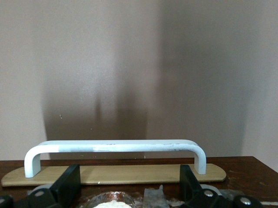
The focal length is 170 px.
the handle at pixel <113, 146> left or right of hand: left
